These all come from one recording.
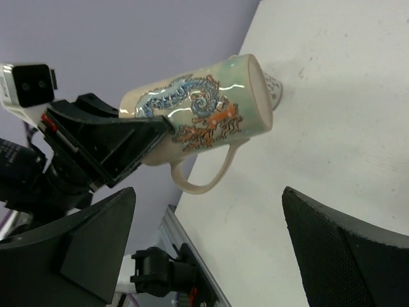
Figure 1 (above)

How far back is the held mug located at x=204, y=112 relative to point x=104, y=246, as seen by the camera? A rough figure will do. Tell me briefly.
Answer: About 114 mm.
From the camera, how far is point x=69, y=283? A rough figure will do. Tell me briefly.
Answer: Close to 80 mm.
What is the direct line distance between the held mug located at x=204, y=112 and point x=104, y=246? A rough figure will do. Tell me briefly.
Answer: About 144 mm.
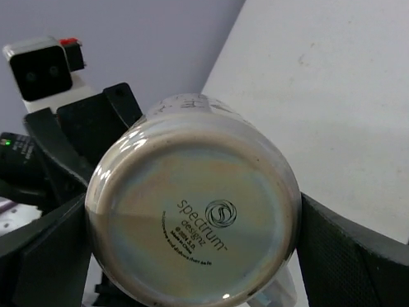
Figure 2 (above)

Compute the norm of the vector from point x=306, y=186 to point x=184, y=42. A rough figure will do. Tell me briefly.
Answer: ~521 mm
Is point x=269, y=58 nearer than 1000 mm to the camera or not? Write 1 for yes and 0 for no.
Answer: 1
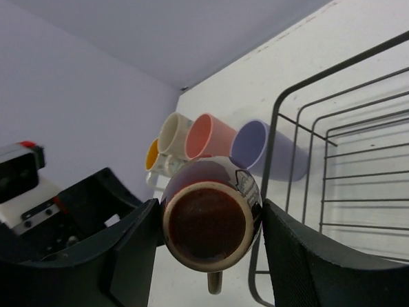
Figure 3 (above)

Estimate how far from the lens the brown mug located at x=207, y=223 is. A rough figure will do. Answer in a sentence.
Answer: I'd say 121 mm.
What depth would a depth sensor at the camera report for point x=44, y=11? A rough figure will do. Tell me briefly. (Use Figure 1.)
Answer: Approximately 574 mm.
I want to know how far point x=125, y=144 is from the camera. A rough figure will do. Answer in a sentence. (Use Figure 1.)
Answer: It's about 236 mm away.
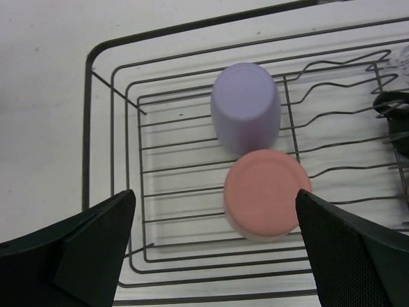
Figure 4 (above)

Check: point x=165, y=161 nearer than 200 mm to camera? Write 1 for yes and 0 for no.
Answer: 0
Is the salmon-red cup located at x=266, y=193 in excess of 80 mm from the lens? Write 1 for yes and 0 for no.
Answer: 1
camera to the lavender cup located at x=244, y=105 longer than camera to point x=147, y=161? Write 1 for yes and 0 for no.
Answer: 0
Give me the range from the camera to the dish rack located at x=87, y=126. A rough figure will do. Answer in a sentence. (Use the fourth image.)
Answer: Its depth is about 268 mm.
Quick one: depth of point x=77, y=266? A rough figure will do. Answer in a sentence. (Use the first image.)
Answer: It's roughly 85 mm from the lens.
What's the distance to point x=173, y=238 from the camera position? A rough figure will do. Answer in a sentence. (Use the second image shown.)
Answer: Its depth is about 118 mm.
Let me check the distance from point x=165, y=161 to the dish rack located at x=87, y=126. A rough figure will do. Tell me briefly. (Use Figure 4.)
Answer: Just about 119 mm.
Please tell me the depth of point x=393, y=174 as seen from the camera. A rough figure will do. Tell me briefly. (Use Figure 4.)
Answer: About 311 mm.
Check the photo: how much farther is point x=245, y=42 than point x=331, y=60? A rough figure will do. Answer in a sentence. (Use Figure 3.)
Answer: Depth difference is 247 mm.
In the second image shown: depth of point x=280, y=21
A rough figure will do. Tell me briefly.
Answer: Maybe 685 mm.
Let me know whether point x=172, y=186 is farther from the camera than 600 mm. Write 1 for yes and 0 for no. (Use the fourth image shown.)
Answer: 0
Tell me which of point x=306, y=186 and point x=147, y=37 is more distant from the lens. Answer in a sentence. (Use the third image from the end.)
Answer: Point x=147, y=37 is further away.
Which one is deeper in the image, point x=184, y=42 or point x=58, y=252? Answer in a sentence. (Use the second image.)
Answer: Point x=184, y=42 is further.
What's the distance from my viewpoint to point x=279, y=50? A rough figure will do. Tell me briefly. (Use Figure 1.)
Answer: 582 mm or so.
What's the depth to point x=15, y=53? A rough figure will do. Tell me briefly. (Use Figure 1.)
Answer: Somewhere near 572 mm.
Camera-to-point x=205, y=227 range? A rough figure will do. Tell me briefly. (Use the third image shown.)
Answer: 121 mm from the camera.
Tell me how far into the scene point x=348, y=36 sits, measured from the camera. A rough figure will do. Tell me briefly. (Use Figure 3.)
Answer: Roughly 427 mm from the viewpoint.
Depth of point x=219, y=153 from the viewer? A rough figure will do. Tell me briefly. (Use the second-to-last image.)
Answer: Estimated at 453 mm.
